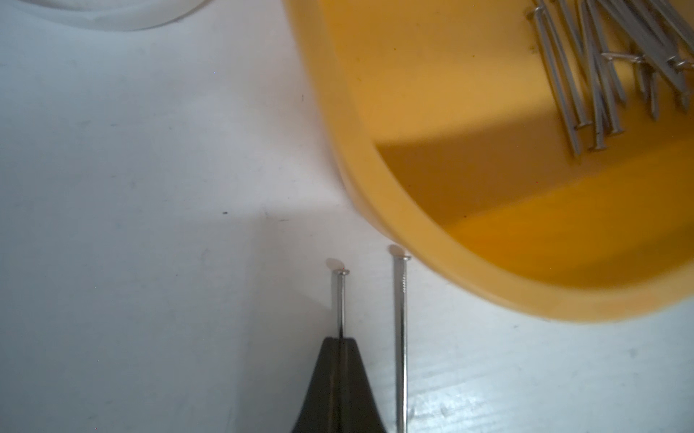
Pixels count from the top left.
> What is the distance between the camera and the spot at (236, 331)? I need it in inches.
~3.4 inches
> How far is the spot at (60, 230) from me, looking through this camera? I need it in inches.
~3.3 inches
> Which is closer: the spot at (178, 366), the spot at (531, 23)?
the spot at (178, 366)
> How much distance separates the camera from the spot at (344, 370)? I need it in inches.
~3.1 inches
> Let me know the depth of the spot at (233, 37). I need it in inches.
~3.8 inches
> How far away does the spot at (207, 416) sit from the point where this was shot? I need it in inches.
~3.2 inches
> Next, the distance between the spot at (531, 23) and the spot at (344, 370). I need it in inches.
~6.2 inches
